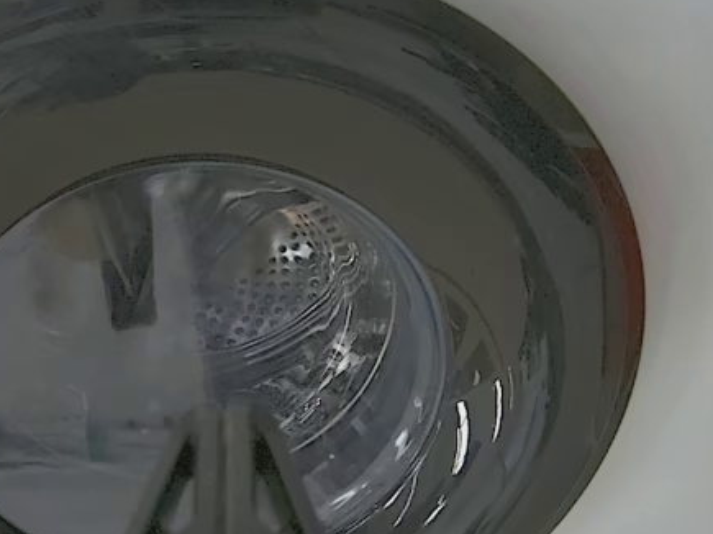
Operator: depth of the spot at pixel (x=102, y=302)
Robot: 17.0 in.
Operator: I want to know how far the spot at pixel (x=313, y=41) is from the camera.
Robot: 12.9 in.
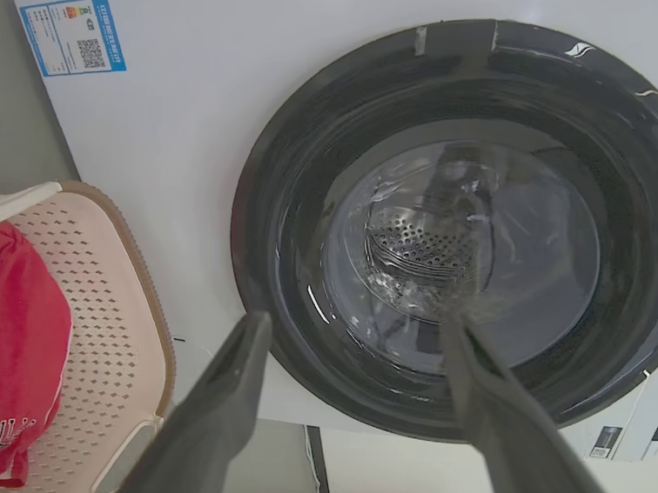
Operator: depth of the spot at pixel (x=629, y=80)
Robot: 13.0 in.
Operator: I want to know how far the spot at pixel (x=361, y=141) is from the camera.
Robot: 16.7 in.
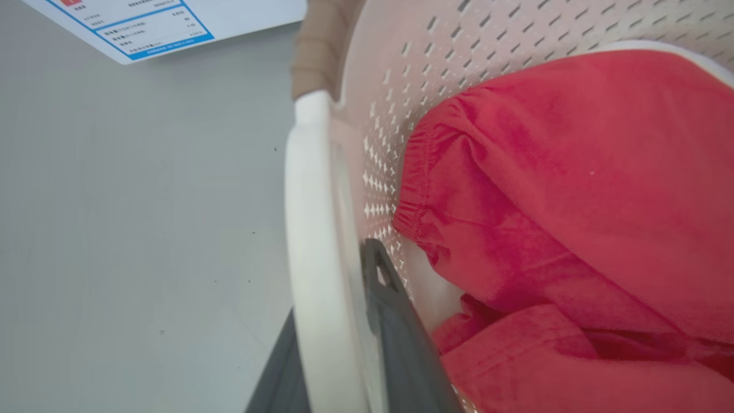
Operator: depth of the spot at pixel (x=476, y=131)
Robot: 5.7 in.
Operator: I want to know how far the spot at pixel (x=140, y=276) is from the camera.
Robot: 9.1 in.
